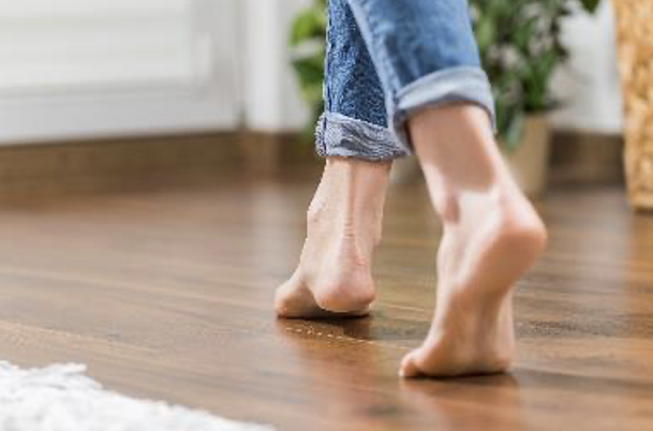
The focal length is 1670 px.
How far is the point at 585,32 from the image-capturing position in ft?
10.3

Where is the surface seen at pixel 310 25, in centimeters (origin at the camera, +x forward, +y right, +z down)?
(318, -3, -36)

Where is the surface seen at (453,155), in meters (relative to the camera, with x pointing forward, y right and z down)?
(1.17, 0.09, -0.04)

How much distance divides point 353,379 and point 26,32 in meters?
1.97

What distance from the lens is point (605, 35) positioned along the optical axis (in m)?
3.10

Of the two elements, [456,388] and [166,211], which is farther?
[166,211]

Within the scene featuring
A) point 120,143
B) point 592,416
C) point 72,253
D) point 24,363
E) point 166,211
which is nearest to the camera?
point 592,416

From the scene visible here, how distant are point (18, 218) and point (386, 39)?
5.23ft

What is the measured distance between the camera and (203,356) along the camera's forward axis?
4.58 feet

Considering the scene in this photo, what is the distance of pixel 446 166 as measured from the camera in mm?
1178

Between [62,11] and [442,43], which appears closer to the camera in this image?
[442,43]

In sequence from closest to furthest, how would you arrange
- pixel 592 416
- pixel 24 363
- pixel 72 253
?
pixel 592 416
pixel 24 363
pixel 72 253

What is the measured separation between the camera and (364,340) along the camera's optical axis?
1.45 m

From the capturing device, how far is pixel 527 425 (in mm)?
1112

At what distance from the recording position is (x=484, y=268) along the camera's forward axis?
1171 mm

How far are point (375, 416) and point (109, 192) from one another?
1.95m

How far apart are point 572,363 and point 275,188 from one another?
71.0 inches

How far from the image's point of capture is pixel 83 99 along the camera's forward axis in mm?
3213

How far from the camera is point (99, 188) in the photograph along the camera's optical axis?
3.13 metres

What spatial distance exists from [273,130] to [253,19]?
0.23m

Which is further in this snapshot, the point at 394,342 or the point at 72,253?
the point at 72,253

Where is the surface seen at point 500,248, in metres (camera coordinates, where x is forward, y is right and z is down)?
(1.15, 0.12, 0.02)

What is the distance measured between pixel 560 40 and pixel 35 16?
99 cm
